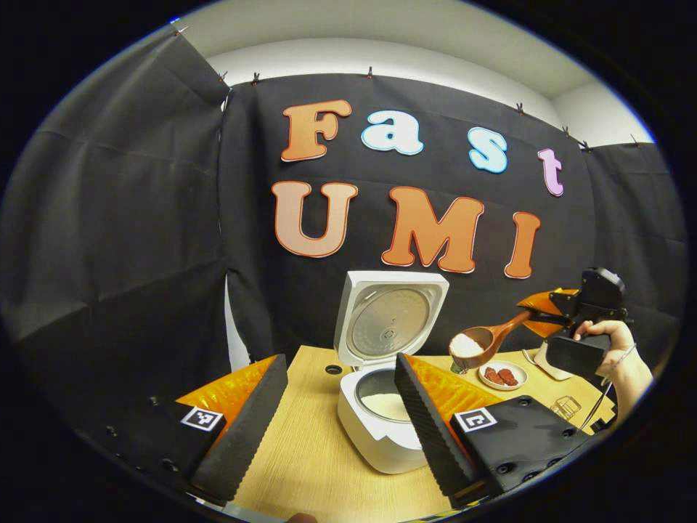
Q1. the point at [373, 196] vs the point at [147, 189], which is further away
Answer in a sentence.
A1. The point at [373, 196] is more distant.

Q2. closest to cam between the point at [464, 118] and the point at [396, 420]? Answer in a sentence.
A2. The point at [396, 420] is in front.

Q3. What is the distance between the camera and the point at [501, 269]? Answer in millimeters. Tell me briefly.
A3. Looks like 786 mm.

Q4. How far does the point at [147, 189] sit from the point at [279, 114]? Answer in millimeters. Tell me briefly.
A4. About 648 mm, straight-line.

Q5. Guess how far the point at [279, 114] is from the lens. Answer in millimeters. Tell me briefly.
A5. 769 mm.

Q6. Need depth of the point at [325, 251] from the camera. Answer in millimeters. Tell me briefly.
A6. Around 856 mm.

